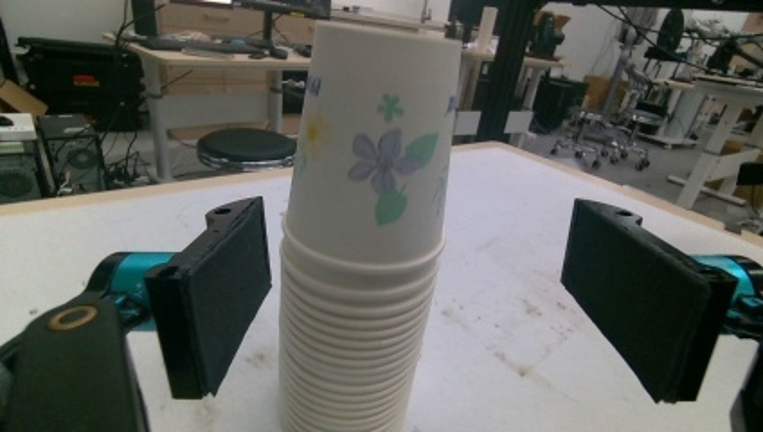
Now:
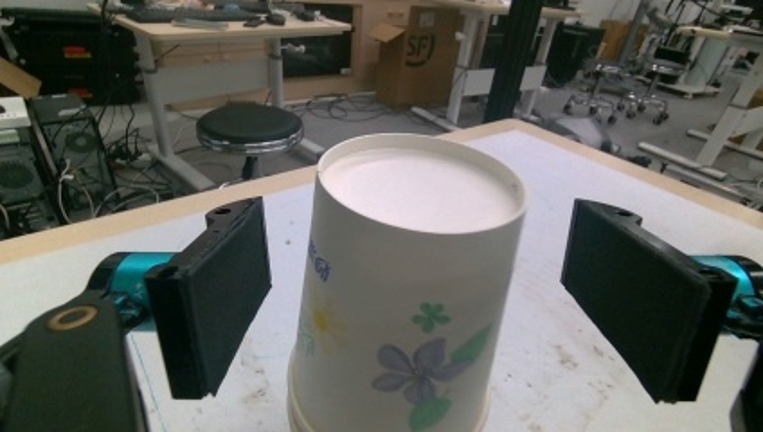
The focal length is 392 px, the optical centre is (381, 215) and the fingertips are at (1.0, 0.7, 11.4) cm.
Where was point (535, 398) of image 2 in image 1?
[501, 335]
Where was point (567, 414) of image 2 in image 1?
[530, 347]
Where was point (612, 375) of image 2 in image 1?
[573, 322]
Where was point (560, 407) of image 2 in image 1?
[523, 342]
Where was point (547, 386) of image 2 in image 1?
[513, 327]
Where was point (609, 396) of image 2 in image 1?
[568, 337]
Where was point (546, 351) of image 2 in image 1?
[514, 303]
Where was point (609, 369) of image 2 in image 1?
[570, 319]
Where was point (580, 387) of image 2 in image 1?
[543, 330]
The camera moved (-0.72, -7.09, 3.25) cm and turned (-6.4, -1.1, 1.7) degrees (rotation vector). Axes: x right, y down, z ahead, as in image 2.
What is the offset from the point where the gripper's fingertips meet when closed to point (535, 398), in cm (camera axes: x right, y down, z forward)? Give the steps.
In image 1: (501, 335)
Lens distortion: small
Corrected for the turn = (501, 335) rotated by (6.4, 1.1, -1.7) degrees = (509, 285)
Parallax in y = 285 - 398 = -113 px
Pixels from centre = 285 - 215 = 70 px
Depth = (focal length * move down - pixels from centre * move ahead) / parallax = (392 * (-7.09) - 70 * 3.25) / (-113) = (-2779.28 - 227.5) / (-113) = -3006.78 / (-113) = 26.6 cm
Right of the camera = (x - centre x) * depth / focal length = (535 - 381) * 26.6 / 392 = 10.5 cm
Down from the camera = (y - centre y) * depth / focal length = (398 - 215) * 26.6 / 392 = 12.4 cm
From the fingertips = (right, down, depth) - fingertips = (10.5, 12.4, 26.6) - (1.0, 0.7, 11.4) = (9.5, 11.7, 15.2) cm
Between the fingers? no
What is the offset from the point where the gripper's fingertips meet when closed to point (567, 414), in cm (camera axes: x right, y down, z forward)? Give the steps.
In image 1: (530, 347)
Lens distortion: small
Corrected for the turn = (530, 347) rotated by (6.4, 1.1, -1.7) degrees = (537, 296)
Parallax in y = 296 - 414 = -118 px
Pixels from centre = 296 - 215 = 81 px
Depth = (focal length * move down - pixels from centre * move ahead) / parallax = (392 * (-7.09) - 81 * 3.25) / (-118) = (-2779.28 - 263.25) / (-118) = -3042.53 / (-118) = 25.8 cm
Right of the camera ~ 12.4 cm
Down from the camera ~ 13.3 cm
From the fingertips = (right, down, depth) - fingertips = (12.4, 13.3, 25.8) - (1.0, 0.7, 11.4) = (11.4, 12.6, 14.4) cm
Between the fingers? no
